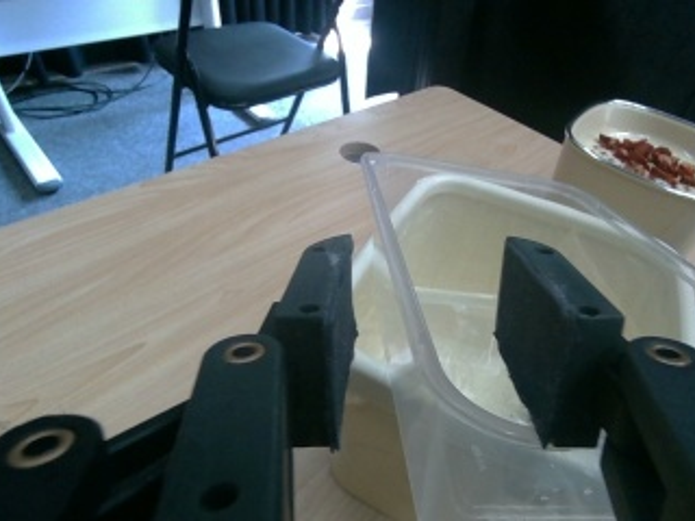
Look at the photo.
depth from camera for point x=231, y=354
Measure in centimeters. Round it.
7 cm

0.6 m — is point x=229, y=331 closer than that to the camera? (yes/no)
yes

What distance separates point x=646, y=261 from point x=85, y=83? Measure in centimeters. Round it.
221 cm

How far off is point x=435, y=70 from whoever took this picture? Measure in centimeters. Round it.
165 cm

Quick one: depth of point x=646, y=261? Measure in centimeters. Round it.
24 cm

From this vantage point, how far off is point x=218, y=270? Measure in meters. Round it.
0.42 m

